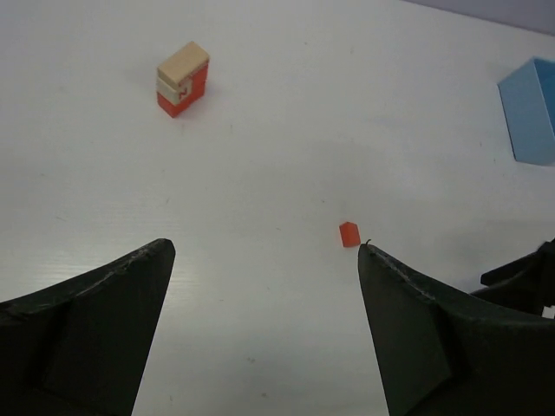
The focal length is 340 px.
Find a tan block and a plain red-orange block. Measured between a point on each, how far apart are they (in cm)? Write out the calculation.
Tan block: pixel (187, 60), depth ≈ 39.0 cm
Plain red-orange block: pixel (348, 229), depth ≈ 45.8 cm
Offset in the image plane ≈ 28.0 cm
Depth offset = 45.8 - 39.0 = 6.8 cm
Distance = √(offset in the image plane² + depth offset²) = √(28.0² + 6.8²) = 28.8 cm
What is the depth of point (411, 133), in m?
0.547
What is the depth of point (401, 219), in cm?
49.5
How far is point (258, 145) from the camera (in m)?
0.467
